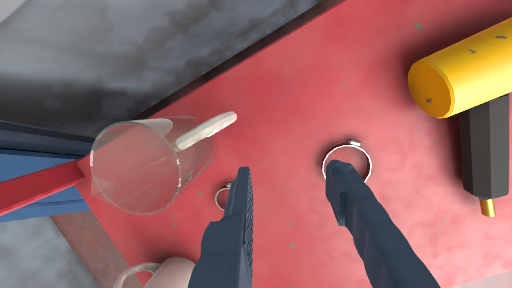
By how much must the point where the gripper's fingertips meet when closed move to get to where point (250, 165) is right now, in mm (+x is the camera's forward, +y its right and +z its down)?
(100, -4, -6)

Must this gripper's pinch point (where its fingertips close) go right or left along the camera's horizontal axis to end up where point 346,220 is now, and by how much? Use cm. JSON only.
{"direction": "right", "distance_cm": 6.9}

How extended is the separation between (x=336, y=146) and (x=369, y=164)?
48mm

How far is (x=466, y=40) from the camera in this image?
0.205 meters

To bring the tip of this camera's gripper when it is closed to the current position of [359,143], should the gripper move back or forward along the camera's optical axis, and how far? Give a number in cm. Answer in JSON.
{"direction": "forward", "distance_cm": 6.5}

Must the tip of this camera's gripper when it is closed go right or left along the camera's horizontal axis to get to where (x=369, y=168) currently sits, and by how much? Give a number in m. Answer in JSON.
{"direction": "right", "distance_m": 0.149}

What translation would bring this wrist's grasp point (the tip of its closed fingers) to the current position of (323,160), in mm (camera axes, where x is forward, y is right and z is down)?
(76, 92, -15)

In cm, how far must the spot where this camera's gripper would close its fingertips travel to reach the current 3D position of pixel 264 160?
9.8

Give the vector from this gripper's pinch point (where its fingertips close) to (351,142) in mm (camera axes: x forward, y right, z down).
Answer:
(66, 123, -38)

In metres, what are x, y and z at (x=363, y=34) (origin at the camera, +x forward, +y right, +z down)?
(0.249, 0.126, -0.128)

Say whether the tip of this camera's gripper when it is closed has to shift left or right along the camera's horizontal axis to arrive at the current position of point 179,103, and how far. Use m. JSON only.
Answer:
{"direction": "left", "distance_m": 0.102}

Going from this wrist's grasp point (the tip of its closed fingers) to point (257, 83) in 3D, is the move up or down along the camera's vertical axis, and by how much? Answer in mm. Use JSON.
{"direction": "up", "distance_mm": 115}

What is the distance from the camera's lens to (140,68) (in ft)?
2.318

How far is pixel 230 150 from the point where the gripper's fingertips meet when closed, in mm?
108

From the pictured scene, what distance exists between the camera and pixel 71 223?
4.744 ft

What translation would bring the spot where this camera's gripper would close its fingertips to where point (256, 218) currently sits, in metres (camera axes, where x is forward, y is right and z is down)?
(0.116, 0.004, 0.075)

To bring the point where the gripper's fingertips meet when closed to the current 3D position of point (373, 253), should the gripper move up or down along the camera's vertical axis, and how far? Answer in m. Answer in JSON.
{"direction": "down", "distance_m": 0.019}

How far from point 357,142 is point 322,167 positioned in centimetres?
5.3

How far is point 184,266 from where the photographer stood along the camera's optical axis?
329mm

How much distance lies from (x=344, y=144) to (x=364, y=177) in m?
0.053
